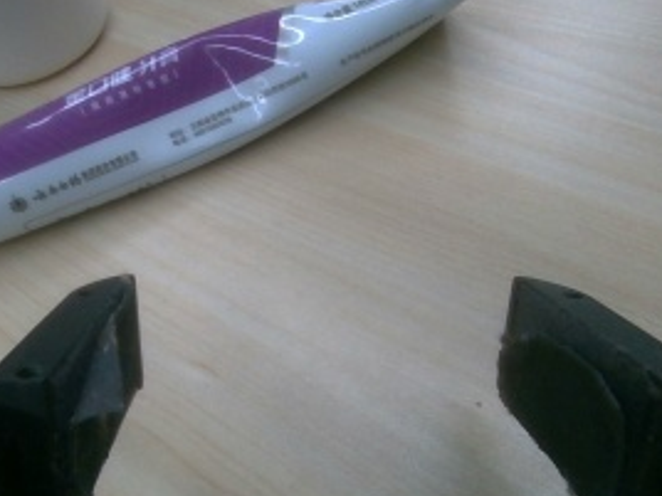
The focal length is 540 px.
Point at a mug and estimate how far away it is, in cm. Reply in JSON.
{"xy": [1, 18], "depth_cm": 18.7}
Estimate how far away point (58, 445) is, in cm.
6.5
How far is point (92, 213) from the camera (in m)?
0.17
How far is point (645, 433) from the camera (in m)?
0.06
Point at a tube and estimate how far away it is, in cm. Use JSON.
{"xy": [156, 92], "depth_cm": 15.8}
